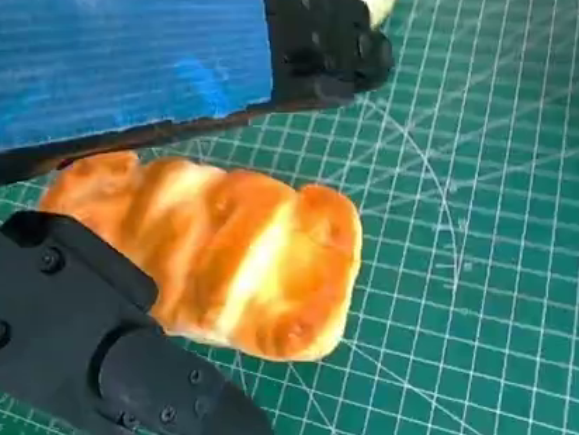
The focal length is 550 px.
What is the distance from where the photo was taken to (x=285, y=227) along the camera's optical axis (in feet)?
0.559

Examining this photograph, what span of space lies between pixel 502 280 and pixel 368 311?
0.156 ft

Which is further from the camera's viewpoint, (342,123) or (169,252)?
(342,123)

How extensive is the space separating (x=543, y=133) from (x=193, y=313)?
14.9 cm

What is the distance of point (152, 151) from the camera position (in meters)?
0.240

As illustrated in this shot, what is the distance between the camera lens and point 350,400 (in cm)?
18.6

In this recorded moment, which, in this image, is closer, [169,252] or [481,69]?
[169,252]

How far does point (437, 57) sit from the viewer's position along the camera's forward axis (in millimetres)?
236

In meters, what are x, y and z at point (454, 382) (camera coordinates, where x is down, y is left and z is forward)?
(0.054, -0.054, 0.183)

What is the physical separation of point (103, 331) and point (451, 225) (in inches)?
5.80

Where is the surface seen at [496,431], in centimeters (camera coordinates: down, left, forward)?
(6.7, -6.5, 17.5)

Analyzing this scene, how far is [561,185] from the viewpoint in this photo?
0.205 metres

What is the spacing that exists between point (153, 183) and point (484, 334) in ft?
0.400

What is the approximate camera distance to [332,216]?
0.573ft

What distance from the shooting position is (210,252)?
168mm

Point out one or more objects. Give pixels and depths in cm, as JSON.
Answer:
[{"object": "golden oblong bread roll", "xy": [212, 251], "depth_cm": 16.8}, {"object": "green gridded cutting mat", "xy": [529, 359], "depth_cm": 18.2}]

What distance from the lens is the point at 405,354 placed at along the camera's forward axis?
0.189 metres
